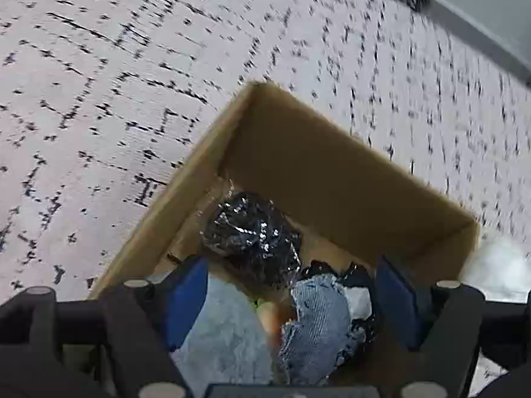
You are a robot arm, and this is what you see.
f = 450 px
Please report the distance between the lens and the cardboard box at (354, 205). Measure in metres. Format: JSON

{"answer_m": 0.269}

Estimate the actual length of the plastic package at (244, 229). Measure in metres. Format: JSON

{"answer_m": 0.058}

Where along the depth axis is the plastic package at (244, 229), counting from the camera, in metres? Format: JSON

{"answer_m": 0.237}

